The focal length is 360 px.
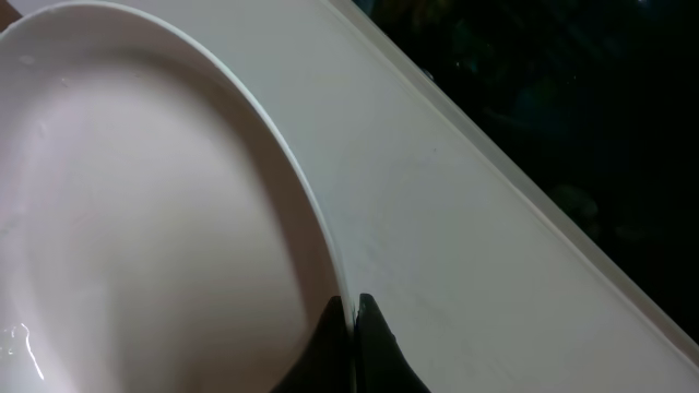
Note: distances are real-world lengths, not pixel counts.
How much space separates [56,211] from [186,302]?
0.069m

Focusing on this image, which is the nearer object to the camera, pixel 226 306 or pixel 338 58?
pixel 226 306

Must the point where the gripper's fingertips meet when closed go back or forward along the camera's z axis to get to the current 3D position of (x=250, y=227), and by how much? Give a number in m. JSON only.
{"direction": "forward", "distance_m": 0.027}

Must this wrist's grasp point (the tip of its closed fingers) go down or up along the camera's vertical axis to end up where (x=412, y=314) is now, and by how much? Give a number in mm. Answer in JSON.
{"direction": "down", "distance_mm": 157}

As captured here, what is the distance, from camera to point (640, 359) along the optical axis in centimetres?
50.5

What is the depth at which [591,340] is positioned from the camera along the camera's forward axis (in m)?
0.513

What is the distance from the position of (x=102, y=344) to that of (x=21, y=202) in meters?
0.067

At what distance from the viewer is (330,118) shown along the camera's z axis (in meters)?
0.508

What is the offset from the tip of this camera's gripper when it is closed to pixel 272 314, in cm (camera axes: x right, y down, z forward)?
(-2.5, 0.5, 2.4)

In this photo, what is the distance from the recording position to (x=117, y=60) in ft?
0.412

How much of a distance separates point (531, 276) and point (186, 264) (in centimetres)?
50.7

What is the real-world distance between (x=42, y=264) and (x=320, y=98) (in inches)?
15.98

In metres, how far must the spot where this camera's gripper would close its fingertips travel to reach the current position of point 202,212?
0.066

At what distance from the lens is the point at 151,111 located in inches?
5.03

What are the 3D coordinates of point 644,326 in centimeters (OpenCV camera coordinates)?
(42.0, 18.6, 49.4)

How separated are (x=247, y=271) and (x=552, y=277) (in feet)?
1.673

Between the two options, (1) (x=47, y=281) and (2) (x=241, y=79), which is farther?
(2) (x=241, y=79)

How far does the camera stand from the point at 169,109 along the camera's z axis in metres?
0.127

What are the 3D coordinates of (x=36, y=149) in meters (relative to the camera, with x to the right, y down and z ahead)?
(-0.121, -0.018, 0.137)

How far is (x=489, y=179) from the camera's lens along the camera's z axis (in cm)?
48.7

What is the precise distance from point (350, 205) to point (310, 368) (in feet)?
1.565

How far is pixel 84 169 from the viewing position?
0.445 ft

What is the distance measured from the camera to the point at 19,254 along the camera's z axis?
0.474 ft

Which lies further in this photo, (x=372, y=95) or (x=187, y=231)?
(x=372, y=95)

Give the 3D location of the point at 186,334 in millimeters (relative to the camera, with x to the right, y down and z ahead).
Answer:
(-59, 51, 130)
